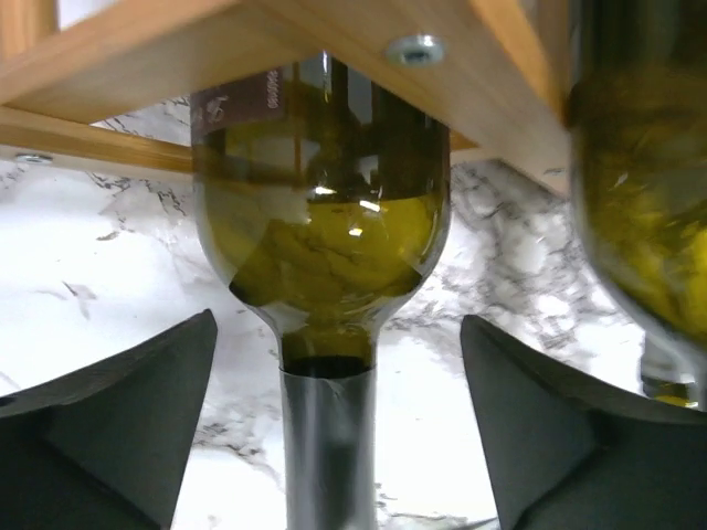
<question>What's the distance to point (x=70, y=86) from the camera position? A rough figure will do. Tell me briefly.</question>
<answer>8 cm or so.</answer>
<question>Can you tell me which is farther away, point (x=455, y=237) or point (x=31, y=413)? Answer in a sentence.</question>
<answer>Point (x=455, y=237) is further away.</answer>
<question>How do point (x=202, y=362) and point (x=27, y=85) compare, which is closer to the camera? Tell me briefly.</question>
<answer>Closer: point (x=27, y=85)</answer>
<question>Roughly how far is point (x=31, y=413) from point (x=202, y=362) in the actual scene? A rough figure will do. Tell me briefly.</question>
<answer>roughly 7 cm</answer>
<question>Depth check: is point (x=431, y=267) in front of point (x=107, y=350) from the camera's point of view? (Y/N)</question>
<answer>Y.</answer>
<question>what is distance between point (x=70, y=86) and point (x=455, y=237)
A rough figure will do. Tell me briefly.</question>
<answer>18 cm or so.</answer>
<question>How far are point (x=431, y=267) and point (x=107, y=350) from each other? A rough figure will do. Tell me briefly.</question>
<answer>Around 15 cm, point to point.</answer>
